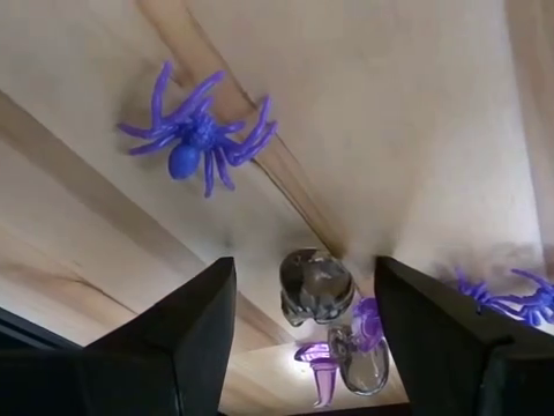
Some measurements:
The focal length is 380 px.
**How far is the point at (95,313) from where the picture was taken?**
14.4 centimetres.

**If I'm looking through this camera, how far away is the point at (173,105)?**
7.5 centimetres.

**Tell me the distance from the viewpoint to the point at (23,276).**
12.8 centimetres.

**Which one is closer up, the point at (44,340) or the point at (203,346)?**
The point at (203,346).

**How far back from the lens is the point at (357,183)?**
8.6 centimetres.

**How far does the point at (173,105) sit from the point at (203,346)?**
4.8 centimetres.

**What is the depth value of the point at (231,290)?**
9.2 centimetres.

